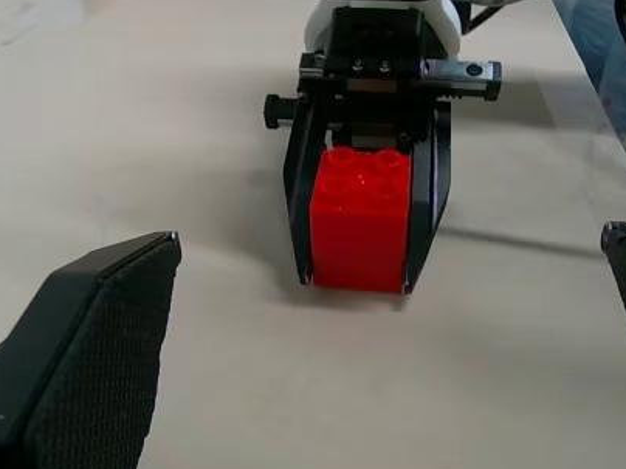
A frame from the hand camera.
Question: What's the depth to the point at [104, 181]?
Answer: 0.287 metres

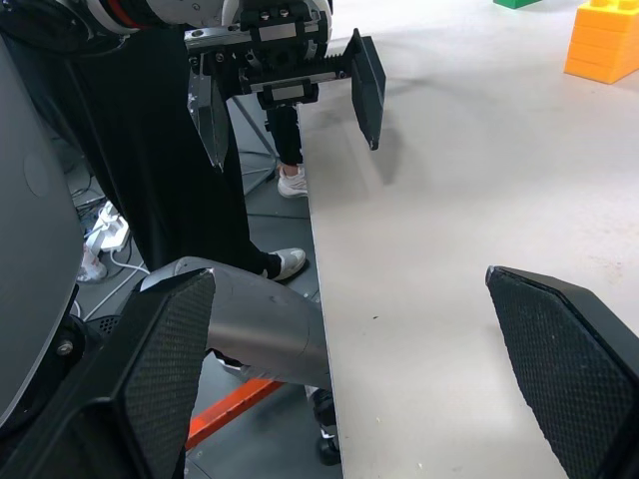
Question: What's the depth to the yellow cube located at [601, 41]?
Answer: 0.219 metres

